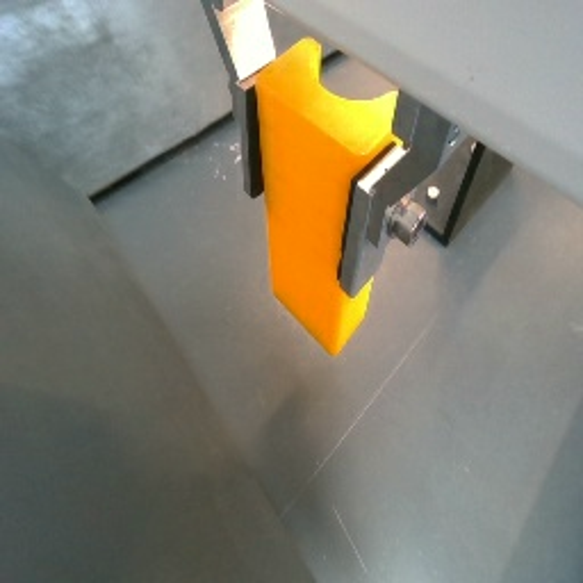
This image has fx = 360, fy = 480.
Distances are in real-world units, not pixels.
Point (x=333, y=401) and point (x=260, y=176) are 12.7 cm apart.
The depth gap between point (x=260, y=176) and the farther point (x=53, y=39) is 14.5 cm.
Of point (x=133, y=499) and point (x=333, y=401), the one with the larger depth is point (x=333, y=401).
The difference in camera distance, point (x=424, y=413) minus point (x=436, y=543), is 3.5 cm.
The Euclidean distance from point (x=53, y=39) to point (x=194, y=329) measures 22.2 cm.
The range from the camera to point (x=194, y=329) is 25.4 cm.
